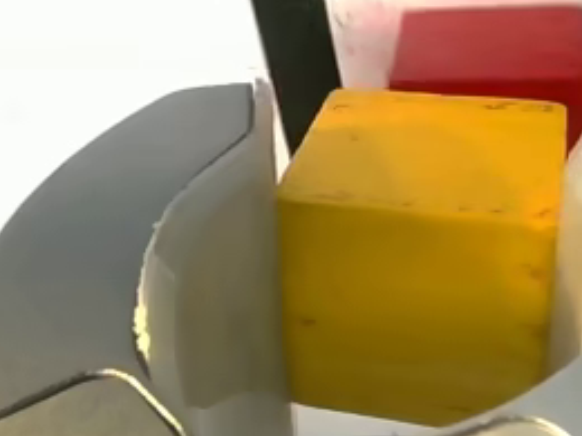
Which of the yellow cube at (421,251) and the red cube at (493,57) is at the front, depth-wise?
It looks like the yellow cube is nearer.
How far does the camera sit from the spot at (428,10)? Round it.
I'd say 20 cm.
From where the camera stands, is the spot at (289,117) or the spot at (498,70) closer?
The spot at (498,70) is the nearer one.
